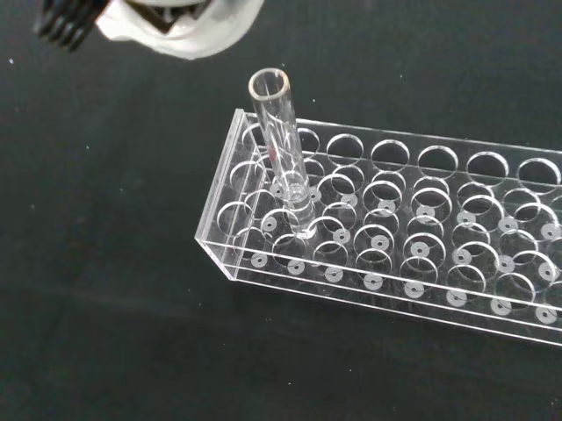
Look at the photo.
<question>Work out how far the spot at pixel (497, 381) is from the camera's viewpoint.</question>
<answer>296 millimeters</answer>
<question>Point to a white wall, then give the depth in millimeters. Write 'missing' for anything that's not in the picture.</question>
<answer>missing</answer>
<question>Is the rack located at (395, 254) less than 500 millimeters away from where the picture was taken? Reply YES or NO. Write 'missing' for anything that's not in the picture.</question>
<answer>YES</answer>
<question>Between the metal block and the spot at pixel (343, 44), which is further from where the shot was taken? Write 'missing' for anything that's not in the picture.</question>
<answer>missing</answer>
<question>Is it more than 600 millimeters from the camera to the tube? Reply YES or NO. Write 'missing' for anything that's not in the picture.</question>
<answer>NO</answer>
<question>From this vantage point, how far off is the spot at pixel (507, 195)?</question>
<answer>336 millimeters</answer>
